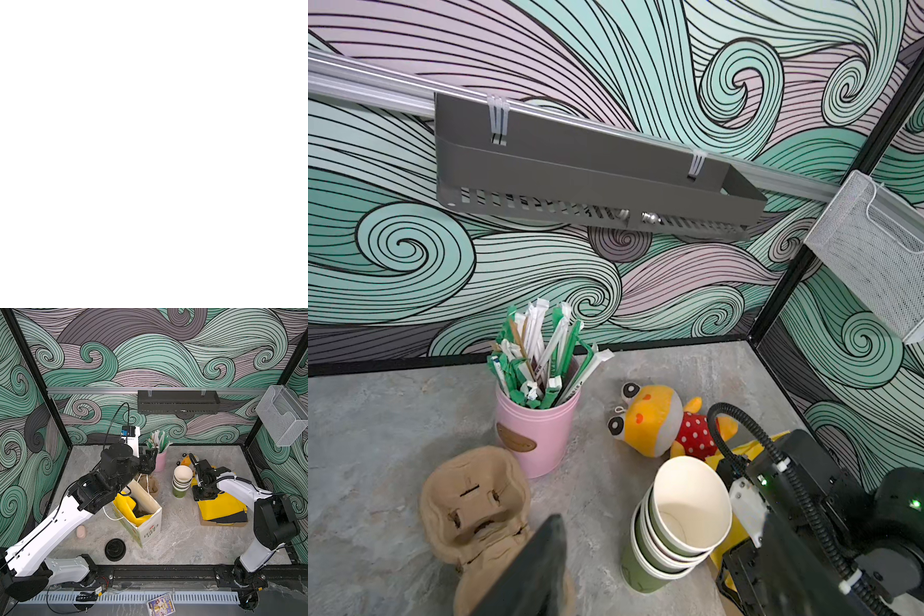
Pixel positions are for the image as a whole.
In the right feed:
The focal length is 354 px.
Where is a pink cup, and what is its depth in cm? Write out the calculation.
Position in the image: (538, 432)
Edge pixels: (497, 432), (569, 433)
Span in pixels = √((569 - 497)² + (433 - 432)²) = 72 px
Actual span ≈ 9.1 cm
Depth = focal length × actual span / span in pixels = 354 × 9.1 / 72 = 44.7 cm
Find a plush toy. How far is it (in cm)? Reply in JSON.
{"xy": [654, 419], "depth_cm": 56.5}
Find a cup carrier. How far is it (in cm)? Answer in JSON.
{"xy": [474, 509], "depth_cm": 43.6}
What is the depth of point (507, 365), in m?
0.38
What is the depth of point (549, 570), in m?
0.08
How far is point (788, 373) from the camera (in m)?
0.91
